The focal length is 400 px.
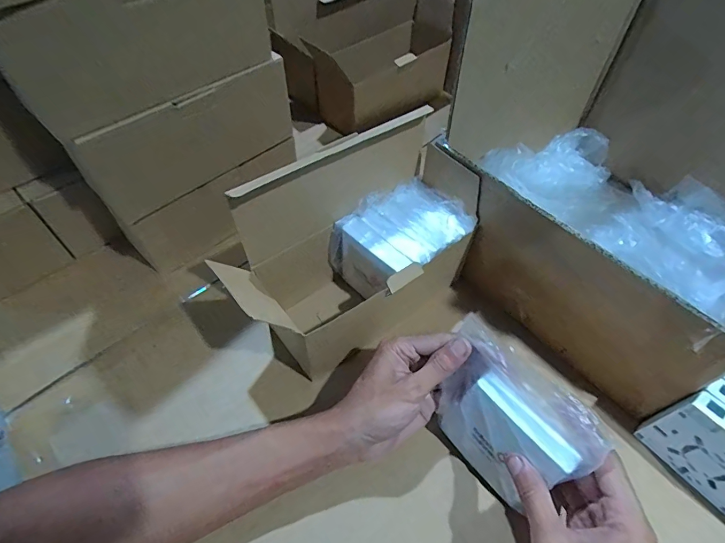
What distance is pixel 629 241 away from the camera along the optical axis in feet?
1.461

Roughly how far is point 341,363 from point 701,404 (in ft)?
1.007

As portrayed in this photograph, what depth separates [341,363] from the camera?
1.371 feet

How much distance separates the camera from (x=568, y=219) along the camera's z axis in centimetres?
45.5

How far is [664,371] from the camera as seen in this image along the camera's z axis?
33.4cm

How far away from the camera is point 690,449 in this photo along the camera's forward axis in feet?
1.126

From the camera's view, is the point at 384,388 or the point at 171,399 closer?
the point at 384,388

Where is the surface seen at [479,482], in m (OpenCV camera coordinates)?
(0.104, 0.187, 0.359)

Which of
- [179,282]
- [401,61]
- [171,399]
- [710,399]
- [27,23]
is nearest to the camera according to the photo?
[27,23]

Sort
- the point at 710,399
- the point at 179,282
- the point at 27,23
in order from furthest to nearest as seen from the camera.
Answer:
the point at 179,282
the point at 710,399
the point at 27,23

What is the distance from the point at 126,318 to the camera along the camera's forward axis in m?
0.448

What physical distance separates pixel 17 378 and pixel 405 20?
2.382 feet

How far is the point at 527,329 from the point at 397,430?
0.212 metres

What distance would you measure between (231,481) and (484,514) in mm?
209

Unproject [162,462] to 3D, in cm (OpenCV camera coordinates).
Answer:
(-14.9, 14.2, 30.6)

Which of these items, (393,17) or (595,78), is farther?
(393,17)

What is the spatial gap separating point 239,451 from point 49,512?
0.122m

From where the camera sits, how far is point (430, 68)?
63.2 cm

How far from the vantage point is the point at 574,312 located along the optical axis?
386mm

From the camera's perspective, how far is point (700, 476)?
34.8 cm

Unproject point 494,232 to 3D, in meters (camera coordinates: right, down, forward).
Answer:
(0.134, -0.039, 0.407)

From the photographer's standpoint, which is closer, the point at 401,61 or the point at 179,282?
the point at 179,282

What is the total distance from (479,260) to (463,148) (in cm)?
12.2
